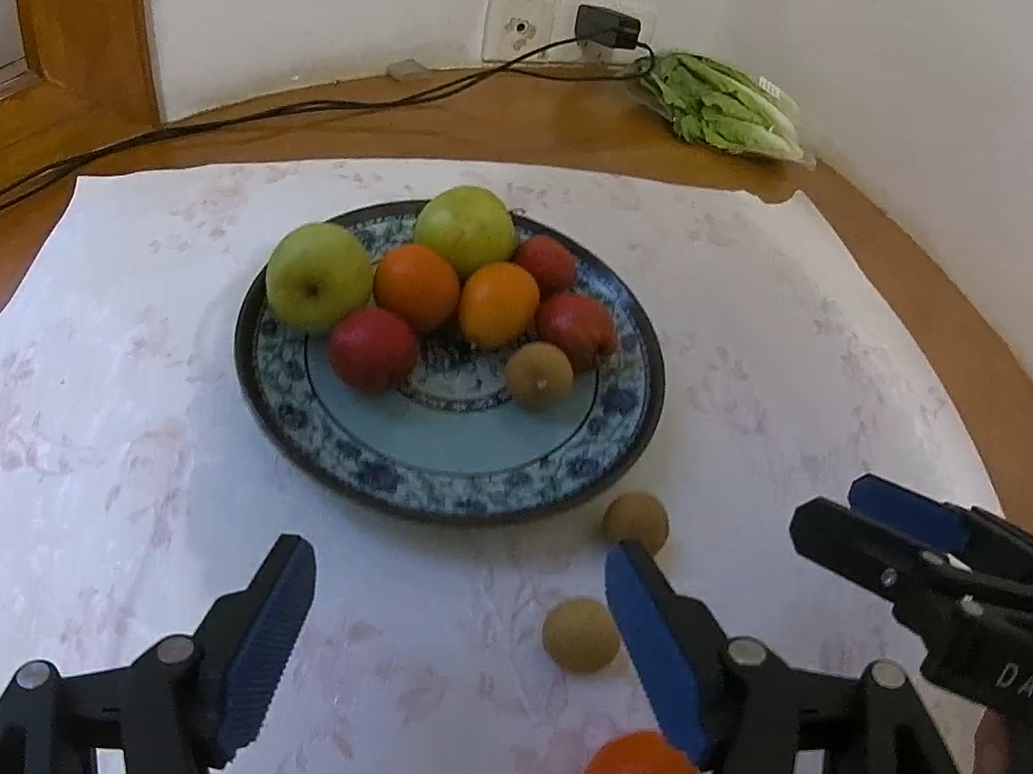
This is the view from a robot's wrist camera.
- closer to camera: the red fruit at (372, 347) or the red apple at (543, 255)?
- the red fruit
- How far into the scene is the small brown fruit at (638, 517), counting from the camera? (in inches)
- ~7 inches
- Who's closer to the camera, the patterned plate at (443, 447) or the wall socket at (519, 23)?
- the patterned plate
